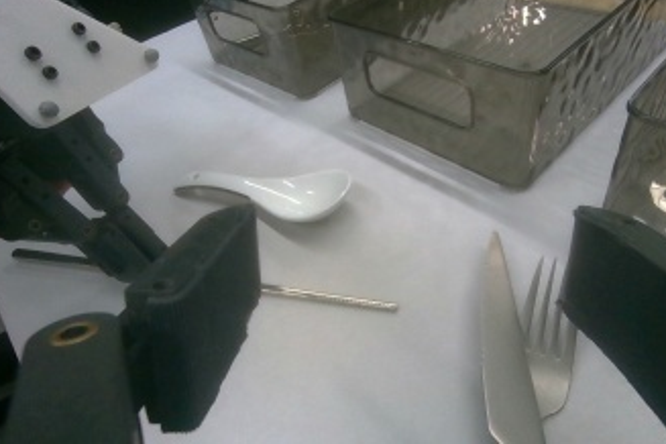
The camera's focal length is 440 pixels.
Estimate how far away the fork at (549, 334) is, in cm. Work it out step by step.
True size ≈ 6.3 cm
Opposite edges: (536, 270), (564, 406)
Size in the image = √((564 − 536)² + (406 − 270)²) = 139 px
Depth = focal length × true size ÷ size in the image = 440 × 6.3 ÷ 139 = 19.9 cm
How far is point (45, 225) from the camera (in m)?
0.20
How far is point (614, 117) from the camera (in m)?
0.30
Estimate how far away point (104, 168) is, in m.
0.22
